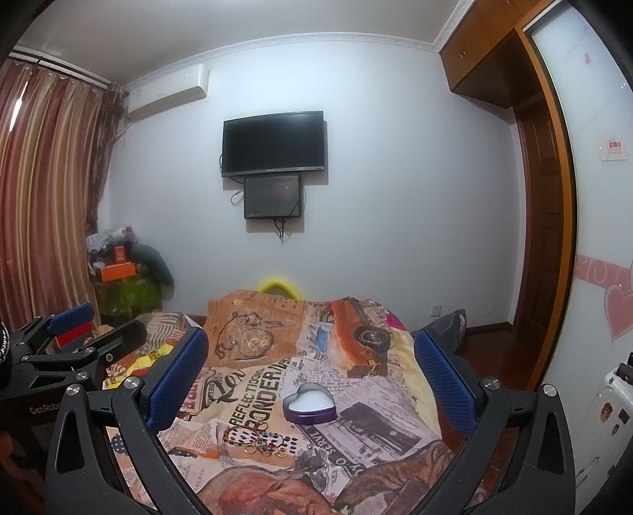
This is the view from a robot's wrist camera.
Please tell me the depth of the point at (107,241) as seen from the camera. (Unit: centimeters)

It's 140.6 cm away.

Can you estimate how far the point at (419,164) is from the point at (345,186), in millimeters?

Approximately 569 mm.

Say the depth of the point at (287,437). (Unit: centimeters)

About 33.9 cm.

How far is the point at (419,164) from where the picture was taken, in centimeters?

Depth: 149.0 cm.

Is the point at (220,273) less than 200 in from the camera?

yes

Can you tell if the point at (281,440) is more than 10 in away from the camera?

yes

